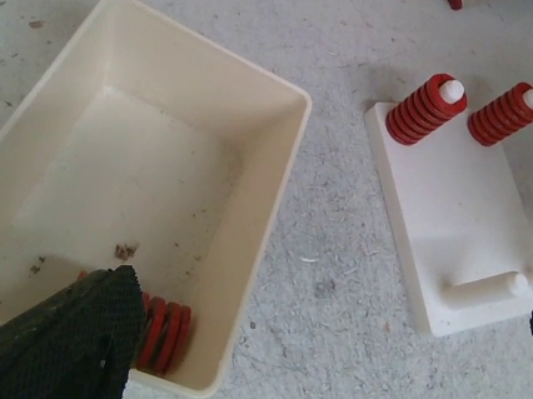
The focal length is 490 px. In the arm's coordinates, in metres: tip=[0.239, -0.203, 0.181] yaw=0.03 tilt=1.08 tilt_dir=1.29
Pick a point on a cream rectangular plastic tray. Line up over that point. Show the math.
Cream rectangular plastic tray: pixel (152, 140)
Going straight down, the gripper lands at: (175, 365)
Gap right in the image ~ -0.027 m
Gap up in the image ~ 0.113 m
Image right, in the arm's axes = (cos(yaw), sin(yaw)) = (cos(0.03), sin(0.03)) = (1.000, 0.030)
Image up, in the arm's axes = (-sin(yaw), cos(yaw)) = (-0.030, 1.000)
Move = gap right * image right + gap up * image up = -0.027 * (1.000, 0.030) + 0.113 * (-0.030, 1.000) = (-0.030, 0.112) m
Target = tip + move = (0.239, -0.203) + (-0.030, 0.112) = (0.209, -0.091) m
Length of the move = sqrt((-0.030)**2 + 0.112**2) = 0.116 m
Lined up before moving (within 0.02 m)? 0.116 >= 0.02, so no
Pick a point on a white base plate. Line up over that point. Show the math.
White base plate: pixel (454, 209)
Going straight down, the gripper lands at: (175, 365)
Gap right in the image ~ 0.177 m
Gap up in the image ~ 0.109 m
Image right, in the arm's axes = (cos(yaw), sin(yaw)) = (cos(0.03), sin(0.03)) = (1.000, 0.030)
Image up, in the arm's axes = (-sin(yaw), cos(yaw)) = (-0.030, 1.000)
Move = gap right * image right + gap up * image up = 0.177 * (1.000, 0.030) + 0.109 * (-0.030, 1.000) = (0.174, 0.114) m
Target = tip + move = (0.239, -0.203) + (0.174, 0.114) = (0.413, -0.089) m
Length of the move = sqrt(0.174**2 + 0.114**2) = 0.208 m
Lined up before moving (within 0.02 m)? 0.208 >= 0.02, so no
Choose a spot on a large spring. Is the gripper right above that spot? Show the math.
Large spring: pixel (519, 106)
Going straight down, the gripper lands at: (175, 365)
Gap right in the image ~ 0.204 m
Gap up in the image ~ 0.174 m
Image right, in the arm's axes = (cos(yaw), sin(yaw)) = (cos(0.03), sin(0.03)) = (1.000, 0.030)
Image up, in the arm's axes = (-sin(yaw), cos(yaw)) = (-0.030, 1.000)
Move = gap right * image right + gap up * image up = 0.204 * (1.000, 0.030) + 0.174 * (-0.030, 1.000) = (0.199, 0.180) m
Target = tip + move = (0.239, -0.203) + (0.199, 0.180) = (0.438, -0.023) m
Length of the move = sqrt(0.199**2 + 0.180**2) = 0.268 m
Lined up (within 0.02 m)? 0.268 >= 0.02, so no
